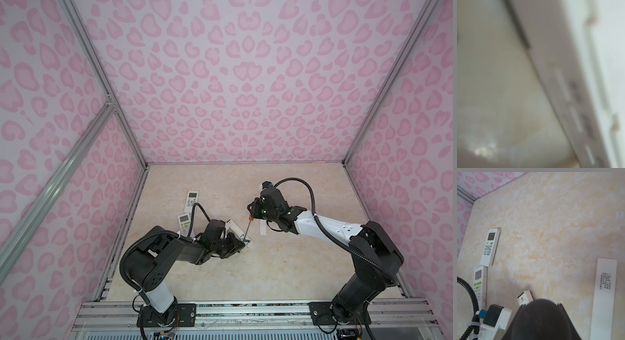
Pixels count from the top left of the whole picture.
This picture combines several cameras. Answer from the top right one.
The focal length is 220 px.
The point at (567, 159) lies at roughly 78 mm from the camera.
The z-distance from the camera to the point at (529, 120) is 62 mm.
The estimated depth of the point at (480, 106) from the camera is 52 mm.
